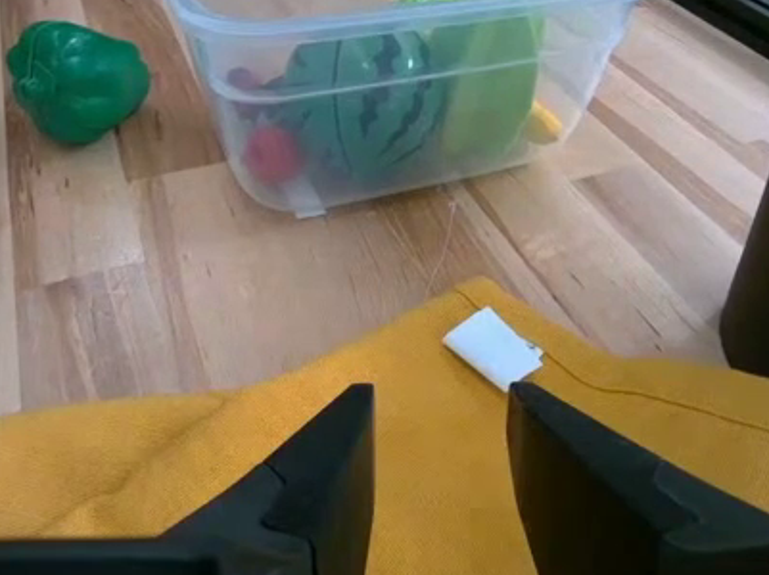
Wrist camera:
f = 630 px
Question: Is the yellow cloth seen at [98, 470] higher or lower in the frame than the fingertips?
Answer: lower

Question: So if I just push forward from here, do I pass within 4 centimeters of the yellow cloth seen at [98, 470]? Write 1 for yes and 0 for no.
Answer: 0

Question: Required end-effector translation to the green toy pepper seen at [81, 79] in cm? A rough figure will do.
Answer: left by 13 / up by 5 / forward by 17

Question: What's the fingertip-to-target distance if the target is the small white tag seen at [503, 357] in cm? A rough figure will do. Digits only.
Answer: 8

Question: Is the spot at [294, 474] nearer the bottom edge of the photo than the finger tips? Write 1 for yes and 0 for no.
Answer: 1

